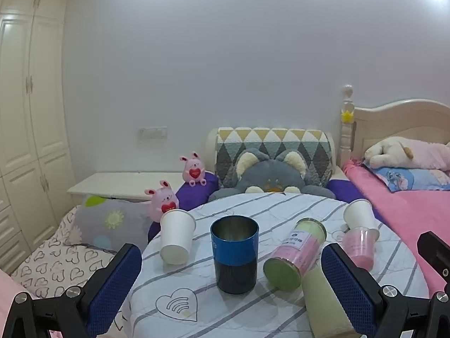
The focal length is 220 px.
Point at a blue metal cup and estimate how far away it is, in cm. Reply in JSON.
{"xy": [233, 259], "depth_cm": 27.7}
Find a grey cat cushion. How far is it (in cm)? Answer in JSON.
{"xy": [270, 176], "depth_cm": 107.0}
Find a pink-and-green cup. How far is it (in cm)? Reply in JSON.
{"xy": [294, 254], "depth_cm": 30.1}
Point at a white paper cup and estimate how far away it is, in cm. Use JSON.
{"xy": [175, 240], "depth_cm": 35.6}
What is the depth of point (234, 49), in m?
1.17
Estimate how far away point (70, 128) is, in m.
1.55
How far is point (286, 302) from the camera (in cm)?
28.3
